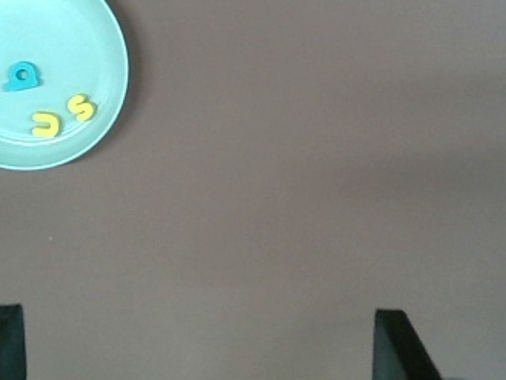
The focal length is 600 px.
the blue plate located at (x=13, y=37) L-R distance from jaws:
Left: 19.7 centimetres.
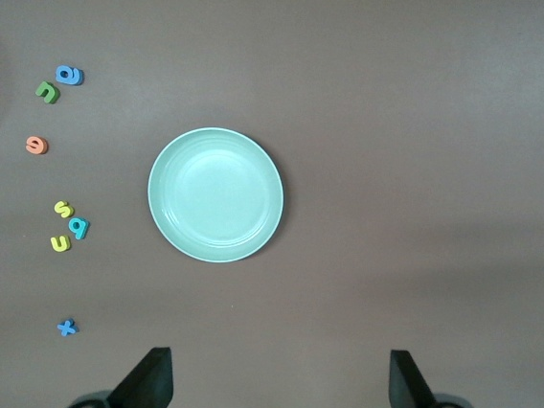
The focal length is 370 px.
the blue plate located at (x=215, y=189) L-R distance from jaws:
Left: 12.6 centimetres.
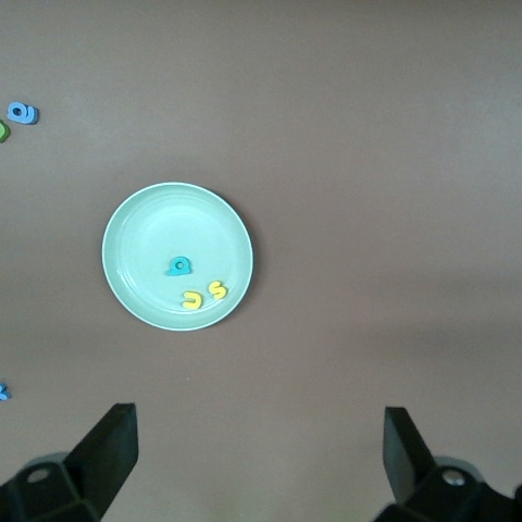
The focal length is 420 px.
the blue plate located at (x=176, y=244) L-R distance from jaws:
Left: 14.1 centimetres.
